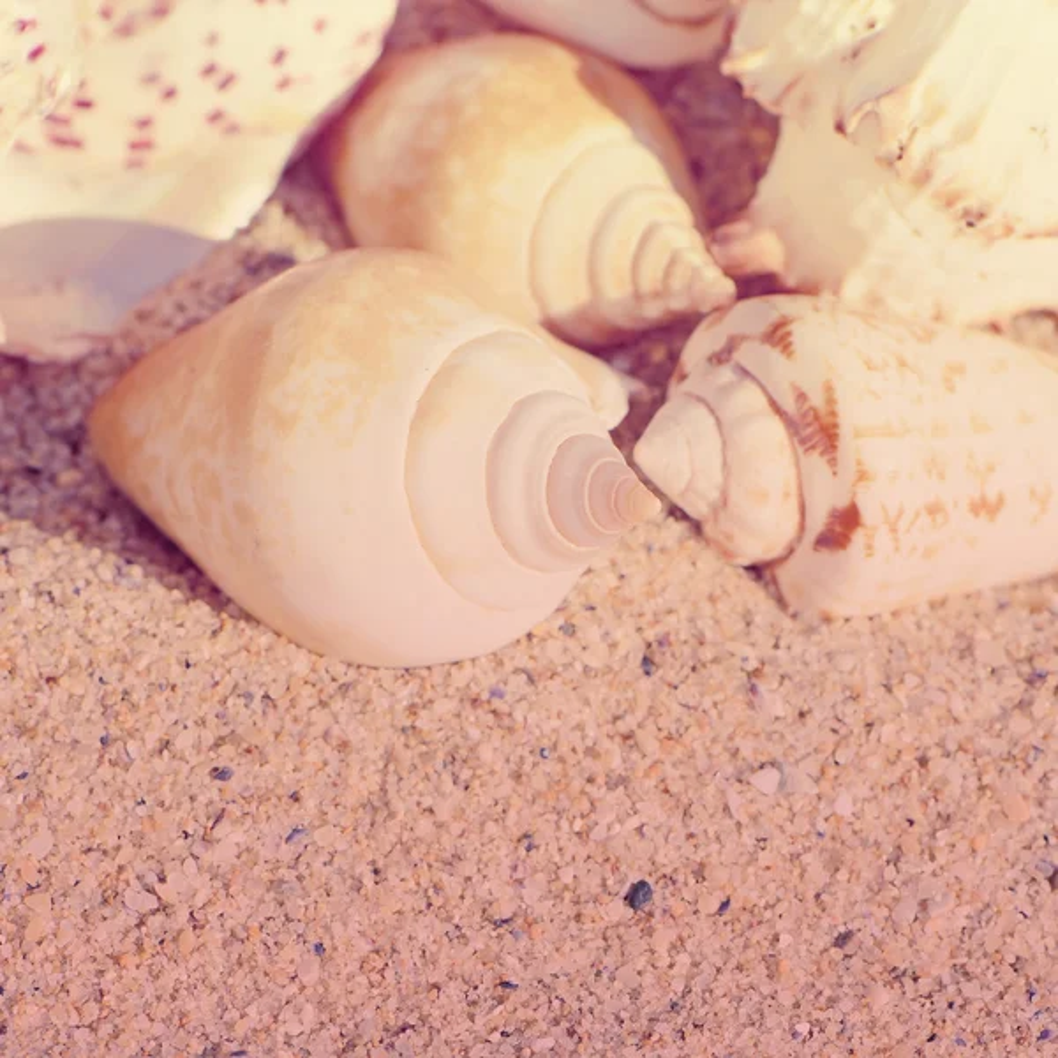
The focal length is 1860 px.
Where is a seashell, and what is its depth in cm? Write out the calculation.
Pixel: (376, 457)
Edges: (96, 409), (656, 510)
Span in pixels = √((656 - 96)² + (510 - 409)²) = 569 px
True span ≈ 4.5 cm
Depth = focal length · true span / span in pixels = 1860 · 4.5 / 569 = 14.7 cm
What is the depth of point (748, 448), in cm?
15.7
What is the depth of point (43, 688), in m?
0.153
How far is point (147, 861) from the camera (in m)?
0.148
